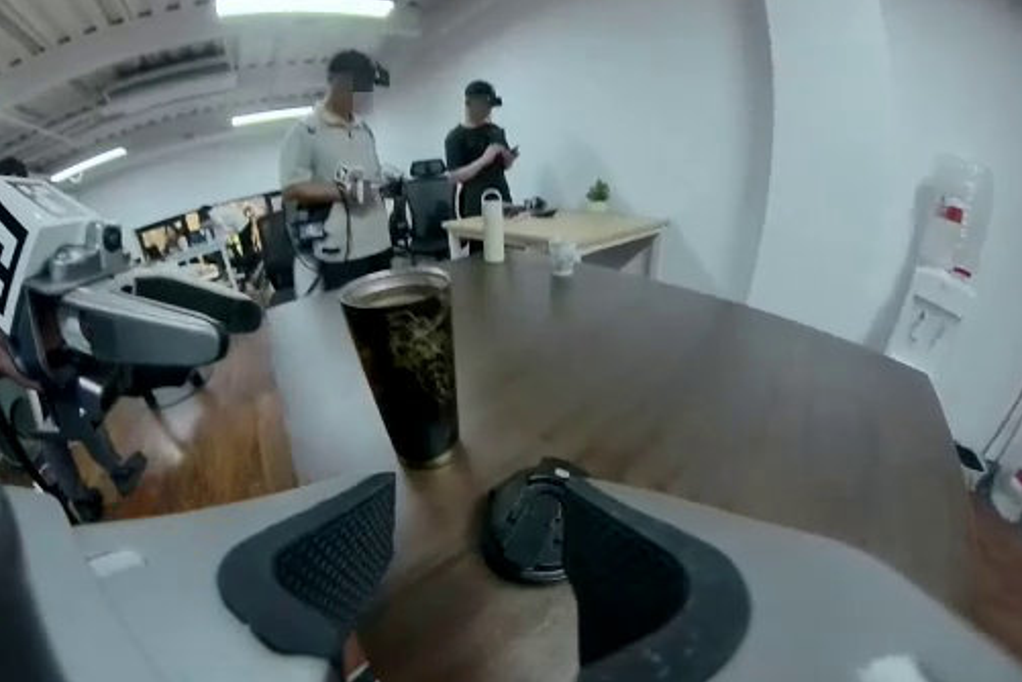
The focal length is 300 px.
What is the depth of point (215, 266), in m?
3.380
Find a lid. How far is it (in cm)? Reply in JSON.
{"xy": [529, 529], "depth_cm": 17.3}
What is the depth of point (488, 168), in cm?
178.2
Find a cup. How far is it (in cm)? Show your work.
Location: (402, 366)
Endpoints: (366, 377), (452, 360)
Size in pixels = √((452 − 366)² + (377 − 360)²) = 88 px
Physical size ≈ 6.8 cm
Depth = focal length × physical size / size in pixels = 300 × 6.8 / 88 = 23.2 cm
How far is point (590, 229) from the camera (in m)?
1.324
